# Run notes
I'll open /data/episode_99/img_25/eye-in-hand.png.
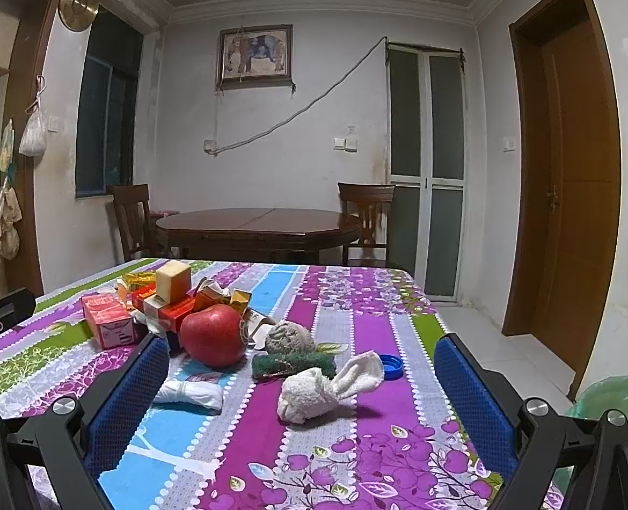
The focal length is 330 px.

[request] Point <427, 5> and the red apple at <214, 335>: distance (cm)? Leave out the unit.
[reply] 299.5
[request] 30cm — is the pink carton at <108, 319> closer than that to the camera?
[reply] no
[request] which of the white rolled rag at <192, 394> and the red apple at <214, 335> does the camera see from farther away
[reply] red apple
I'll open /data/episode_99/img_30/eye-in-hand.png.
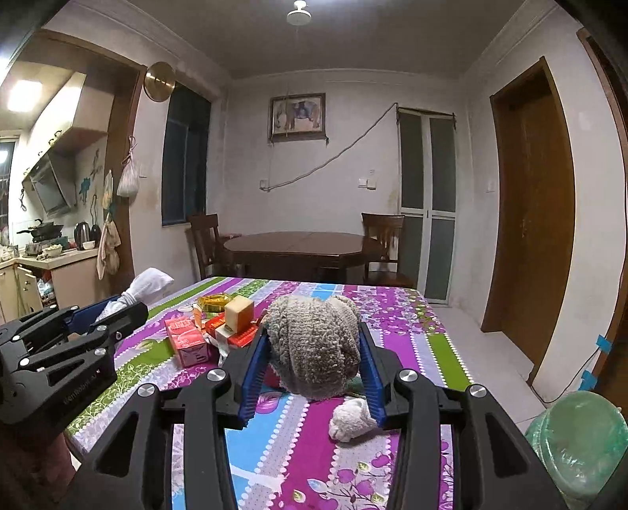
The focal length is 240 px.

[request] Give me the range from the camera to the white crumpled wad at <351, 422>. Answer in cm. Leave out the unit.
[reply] 20.2
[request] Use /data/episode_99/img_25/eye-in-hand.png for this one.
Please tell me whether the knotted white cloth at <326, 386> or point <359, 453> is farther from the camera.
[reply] knotted white cloth at <326, 386>
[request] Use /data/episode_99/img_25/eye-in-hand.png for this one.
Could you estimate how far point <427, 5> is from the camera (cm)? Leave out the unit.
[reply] 207.5
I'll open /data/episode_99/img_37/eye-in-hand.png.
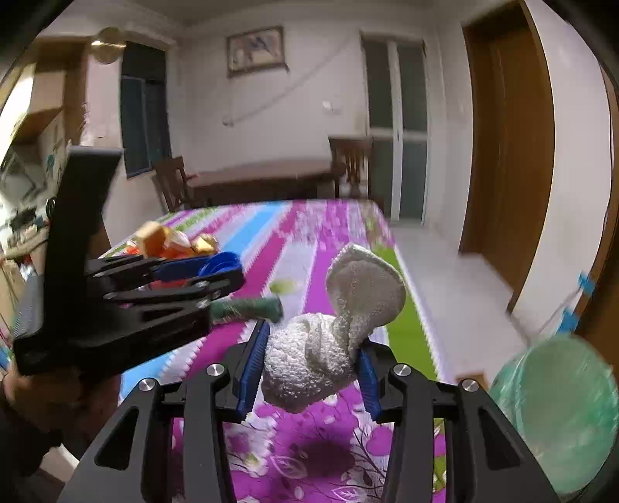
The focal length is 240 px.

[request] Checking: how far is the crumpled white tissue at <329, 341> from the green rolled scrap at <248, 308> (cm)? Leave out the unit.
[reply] 16.3
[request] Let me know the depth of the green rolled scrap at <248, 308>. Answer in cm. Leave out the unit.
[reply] 24.3
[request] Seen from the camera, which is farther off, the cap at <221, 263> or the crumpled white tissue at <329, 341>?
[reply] cap
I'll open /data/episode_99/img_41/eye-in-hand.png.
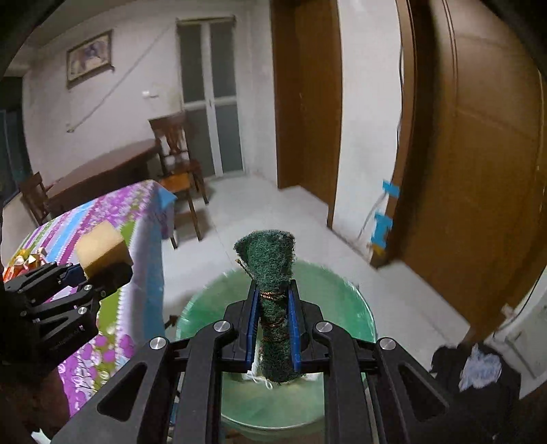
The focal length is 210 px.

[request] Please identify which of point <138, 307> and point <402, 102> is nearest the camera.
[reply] point <138, 307>
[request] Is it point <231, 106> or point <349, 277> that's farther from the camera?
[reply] point <231, 106>
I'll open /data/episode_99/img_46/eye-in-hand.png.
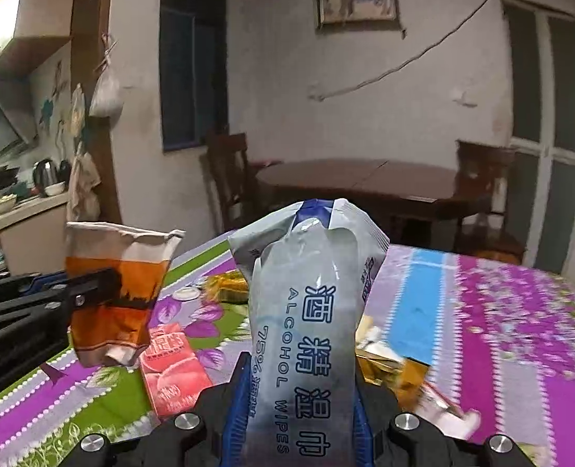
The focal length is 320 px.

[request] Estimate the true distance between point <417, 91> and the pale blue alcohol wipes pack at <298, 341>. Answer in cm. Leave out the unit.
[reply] 222.6
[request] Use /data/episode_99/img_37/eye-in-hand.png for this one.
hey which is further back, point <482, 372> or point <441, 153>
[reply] point <441, 153>
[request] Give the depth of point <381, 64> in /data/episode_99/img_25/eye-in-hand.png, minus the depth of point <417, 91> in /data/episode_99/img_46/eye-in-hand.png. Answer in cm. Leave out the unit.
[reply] 34.6
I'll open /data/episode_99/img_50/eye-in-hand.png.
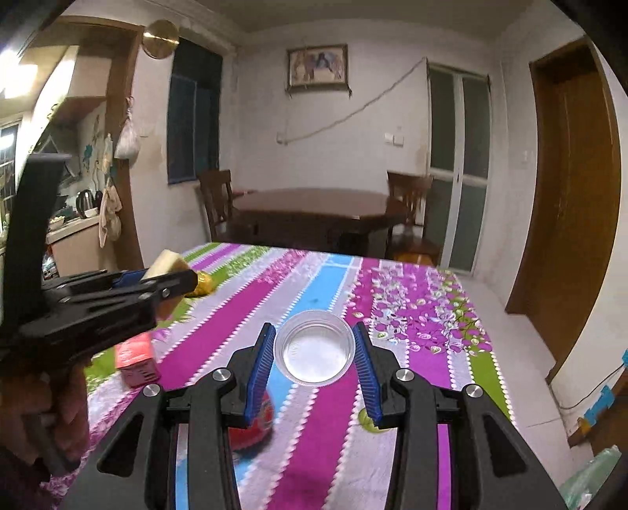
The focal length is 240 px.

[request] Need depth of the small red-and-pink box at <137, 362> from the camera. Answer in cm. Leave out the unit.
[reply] 20.4
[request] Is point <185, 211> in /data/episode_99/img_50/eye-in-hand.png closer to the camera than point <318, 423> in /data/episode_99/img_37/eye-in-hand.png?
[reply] no
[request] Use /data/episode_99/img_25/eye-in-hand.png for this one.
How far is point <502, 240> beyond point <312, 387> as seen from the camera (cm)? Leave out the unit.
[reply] 184.1
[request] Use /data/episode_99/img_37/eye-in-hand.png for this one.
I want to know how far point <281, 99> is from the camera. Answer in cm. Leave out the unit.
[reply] 185.6
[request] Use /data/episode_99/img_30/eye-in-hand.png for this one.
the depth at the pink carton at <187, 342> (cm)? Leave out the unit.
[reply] 33.9
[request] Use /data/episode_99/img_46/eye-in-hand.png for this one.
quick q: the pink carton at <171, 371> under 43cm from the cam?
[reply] yes
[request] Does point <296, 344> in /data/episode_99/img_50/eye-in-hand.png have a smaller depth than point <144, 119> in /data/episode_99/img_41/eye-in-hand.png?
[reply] yes
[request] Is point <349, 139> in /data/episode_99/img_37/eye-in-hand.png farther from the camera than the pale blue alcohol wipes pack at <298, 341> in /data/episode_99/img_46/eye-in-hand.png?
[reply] yes
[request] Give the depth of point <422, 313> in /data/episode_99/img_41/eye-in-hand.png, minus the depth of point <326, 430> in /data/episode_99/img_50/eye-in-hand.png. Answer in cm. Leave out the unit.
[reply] 71.1
